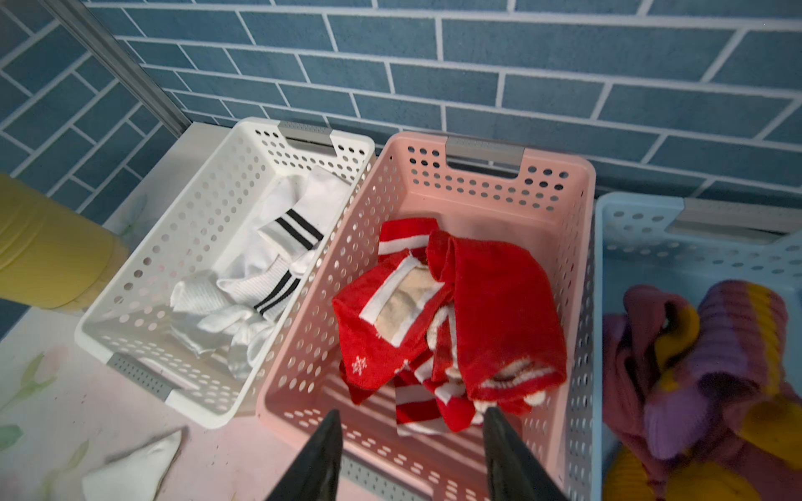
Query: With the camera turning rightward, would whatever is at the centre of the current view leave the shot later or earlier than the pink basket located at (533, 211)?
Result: Earlier
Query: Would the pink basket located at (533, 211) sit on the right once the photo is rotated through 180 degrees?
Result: No
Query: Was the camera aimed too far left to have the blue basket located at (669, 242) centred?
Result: Yes
